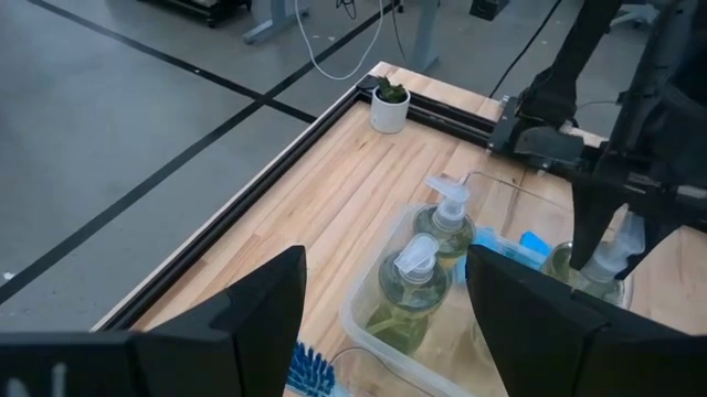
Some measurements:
To touch the bottle located at (413, 279), the robot must shift its gripper 3.7 centimeters right, 10.8 centimeters down and 16.3 centimeters forward.
